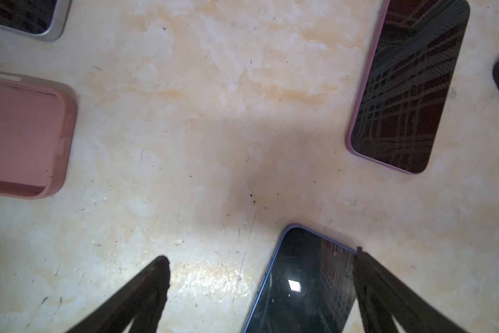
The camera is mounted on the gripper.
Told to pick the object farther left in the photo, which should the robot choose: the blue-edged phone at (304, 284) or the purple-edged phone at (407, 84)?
the blue-edged phone
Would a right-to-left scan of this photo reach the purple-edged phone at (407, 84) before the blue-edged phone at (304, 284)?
yes
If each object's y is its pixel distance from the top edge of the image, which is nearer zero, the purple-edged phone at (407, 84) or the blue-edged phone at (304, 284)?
the purple-edged phone
